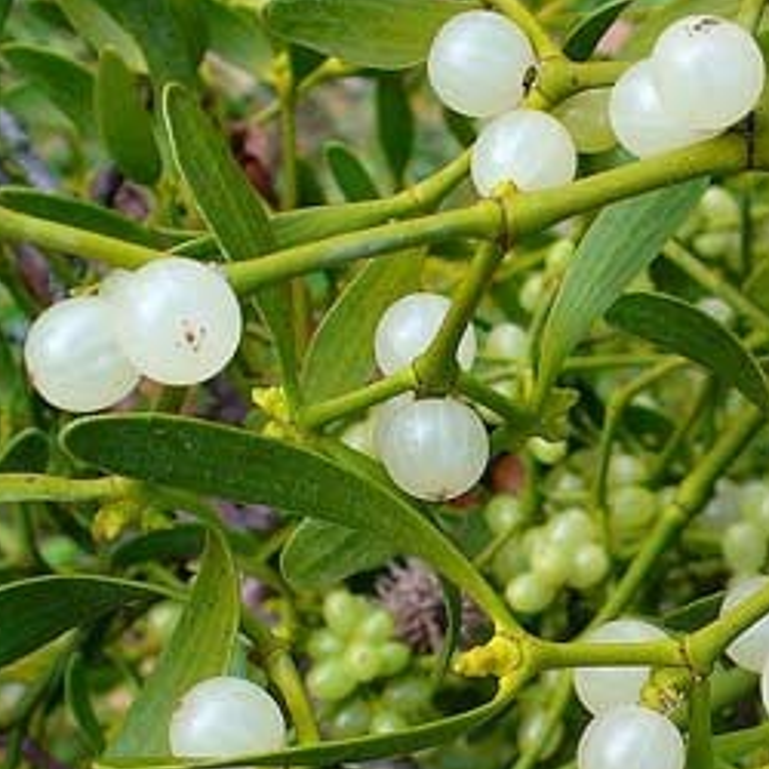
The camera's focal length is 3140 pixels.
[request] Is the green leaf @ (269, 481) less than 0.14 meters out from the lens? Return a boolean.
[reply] False
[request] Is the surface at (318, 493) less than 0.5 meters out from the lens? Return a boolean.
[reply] True
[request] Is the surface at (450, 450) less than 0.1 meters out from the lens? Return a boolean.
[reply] False
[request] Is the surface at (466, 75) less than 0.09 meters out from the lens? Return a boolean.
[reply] False
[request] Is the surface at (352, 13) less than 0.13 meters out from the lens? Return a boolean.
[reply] False
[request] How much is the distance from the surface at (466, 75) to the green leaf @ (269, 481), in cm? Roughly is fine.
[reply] 4
